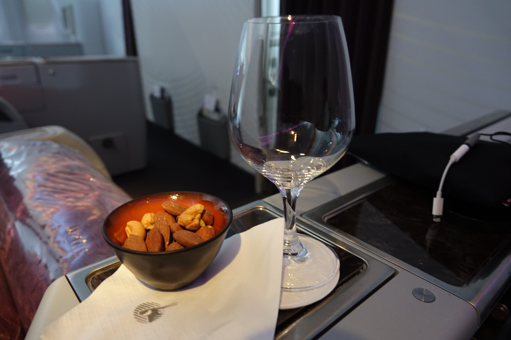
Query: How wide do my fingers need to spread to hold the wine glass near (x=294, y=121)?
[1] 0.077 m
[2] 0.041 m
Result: 1
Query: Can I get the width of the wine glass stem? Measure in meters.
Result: 0.008 m
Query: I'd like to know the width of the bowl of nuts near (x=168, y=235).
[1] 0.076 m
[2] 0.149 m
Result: 1
